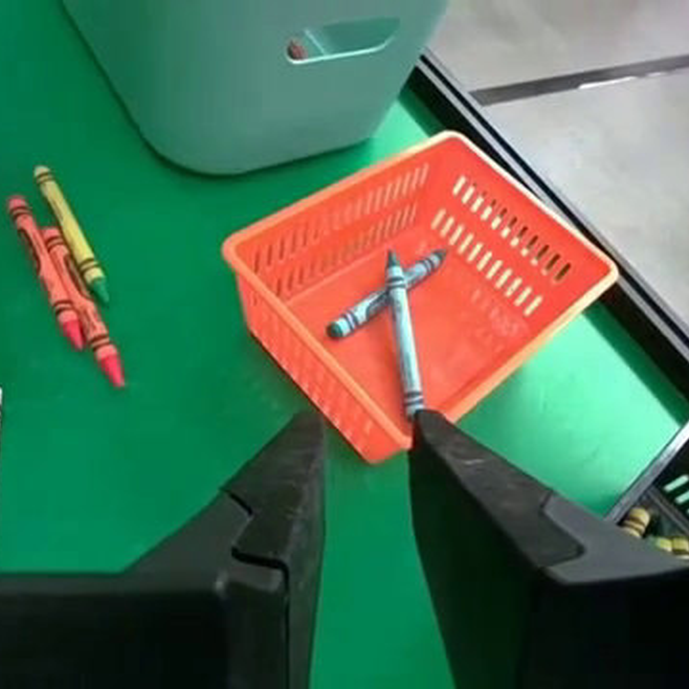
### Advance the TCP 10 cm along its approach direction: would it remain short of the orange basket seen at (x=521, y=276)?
Yes

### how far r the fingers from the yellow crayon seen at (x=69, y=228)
24.1 cm

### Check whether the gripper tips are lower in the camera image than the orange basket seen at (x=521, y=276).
Yes

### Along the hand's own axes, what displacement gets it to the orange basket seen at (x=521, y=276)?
Right by 9.4 cm; down by 2.8 cm; forward by 21.9 cm

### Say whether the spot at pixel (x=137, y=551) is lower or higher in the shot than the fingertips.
Lower

